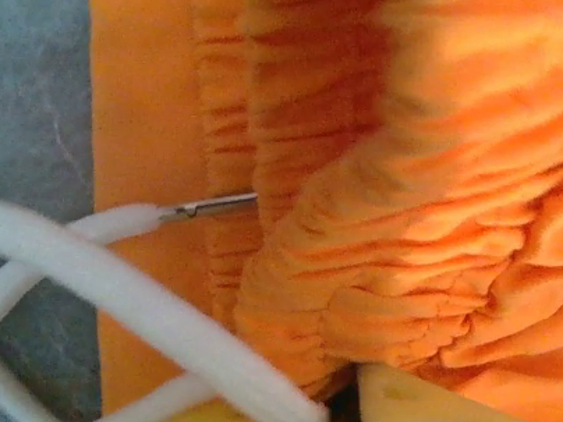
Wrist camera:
Locate the gathered waistband and estimate the distance from the camera (meters). Return JSON.
Answer:
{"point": [333, 275], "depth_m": 0.084}
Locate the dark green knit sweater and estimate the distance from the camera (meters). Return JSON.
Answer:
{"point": null, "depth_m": null}
